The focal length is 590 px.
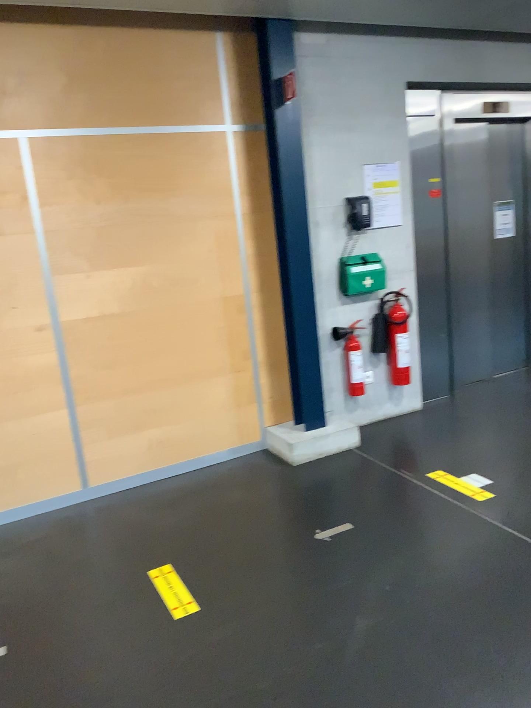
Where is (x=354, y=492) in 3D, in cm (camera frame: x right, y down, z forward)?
(49, 79, 319)

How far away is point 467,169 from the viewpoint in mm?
4574

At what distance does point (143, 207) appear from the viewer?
3395 millimetres

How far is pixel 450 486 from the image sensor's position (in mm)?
3105

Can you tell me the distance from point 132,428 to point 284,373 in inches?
41.4

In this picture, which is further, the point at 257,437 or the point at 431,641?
the point at 257,437

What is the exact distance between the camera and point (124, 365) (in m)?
3.47

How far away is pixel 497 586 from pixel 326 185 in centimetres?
258

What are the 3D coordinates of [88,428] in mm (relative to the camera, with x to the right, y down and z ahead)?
(-1027, 482, 3432)

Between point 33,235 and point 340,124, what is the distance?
205 centimetres

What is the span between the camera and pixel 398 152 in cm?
407

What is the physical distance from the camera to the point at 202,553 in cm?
274

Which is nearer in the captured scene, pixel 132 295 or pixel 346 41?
pixel 132 295

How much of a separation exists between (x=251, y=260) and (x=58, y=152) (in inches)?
50.3

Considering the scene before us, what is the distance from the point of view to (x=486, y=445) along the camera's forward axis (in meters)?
3.62

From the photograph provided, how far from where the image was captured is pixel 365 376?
4141mm

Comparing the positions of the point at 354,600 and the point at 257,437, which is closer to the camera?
the point at 354,600

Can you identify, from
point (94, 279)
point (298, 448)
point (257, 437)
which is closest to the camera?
point (94, 279)

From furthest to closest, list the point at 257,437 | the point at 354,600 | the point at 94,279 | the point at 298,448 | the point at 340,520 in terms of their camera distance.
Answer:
the point at 257,437 → the point at 298,448 → the point at 94,279 → the point at 340,520 → the point at 354,600

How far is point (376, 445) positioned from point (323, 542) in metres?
1.19

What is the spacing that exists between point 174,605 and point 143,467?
1363mm

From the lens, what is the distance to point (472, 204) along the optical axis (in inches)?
183

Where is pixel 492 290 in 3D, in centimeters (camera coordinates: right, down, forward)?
(190, -46, 489)
